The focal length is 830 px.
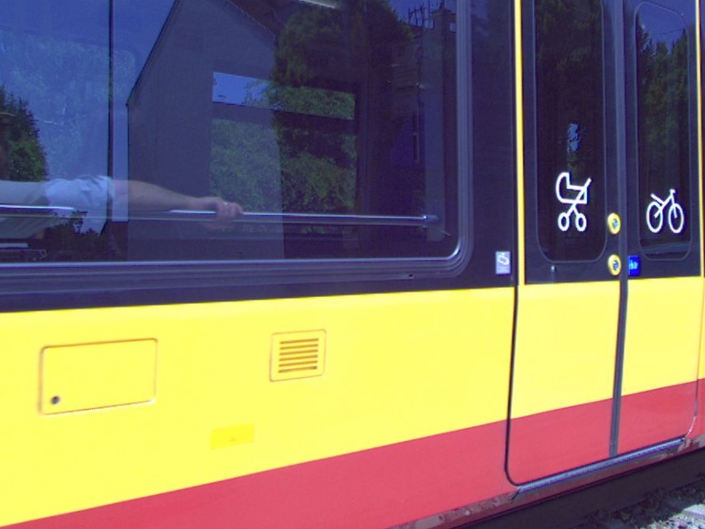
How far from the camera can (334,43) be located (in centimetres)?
371

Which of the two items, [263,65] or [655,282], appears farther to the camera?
[263,65]

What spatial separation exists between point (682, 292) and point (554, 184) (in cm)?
110

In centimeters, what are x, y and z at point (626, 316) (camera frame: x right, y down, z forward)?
(123, 22, 377)

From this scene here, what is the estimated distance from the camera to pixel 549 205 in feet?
11.0

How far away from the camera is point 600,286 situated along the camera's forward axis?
11.9 ft

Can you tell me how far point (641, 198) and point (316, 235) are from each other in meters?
1.87

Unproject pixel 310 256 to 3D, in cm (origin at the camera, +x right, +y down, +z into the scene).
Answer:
(-13, -2, 256)

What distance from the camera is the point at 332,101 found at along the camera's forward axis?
373cm

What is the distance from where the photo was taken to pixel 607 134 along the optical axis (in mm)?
3586

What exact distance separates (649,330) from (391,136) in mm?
1738

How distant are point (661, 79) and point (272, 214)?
2498mm

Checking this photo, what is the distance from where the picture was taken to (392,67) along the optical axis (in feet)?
9.64

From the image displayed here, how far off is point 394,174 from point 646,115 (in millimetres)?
1986

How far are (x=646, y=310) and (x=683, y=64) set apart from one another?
1.20 m

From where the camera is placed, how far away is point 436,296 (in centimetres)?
296

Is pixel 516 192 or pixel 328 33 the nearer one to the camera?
pixel 516 192

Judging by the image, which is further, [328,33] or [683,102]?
[683,102]

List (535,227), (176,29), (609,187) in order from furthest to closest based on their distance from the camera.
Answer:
(176,29), (609,187), (535,227)

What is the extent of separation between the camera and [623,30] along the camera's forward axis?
12.4 ft

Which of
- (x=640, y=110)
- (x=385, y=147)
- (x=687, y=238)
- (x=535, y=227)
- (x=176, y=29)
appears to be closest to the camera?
(x=385, y=147)

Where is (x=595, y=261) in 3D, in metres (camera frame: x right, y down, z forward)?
(1.00, -0.01, 3.46)

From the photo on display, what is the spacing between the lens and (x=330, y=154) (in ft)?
12.3
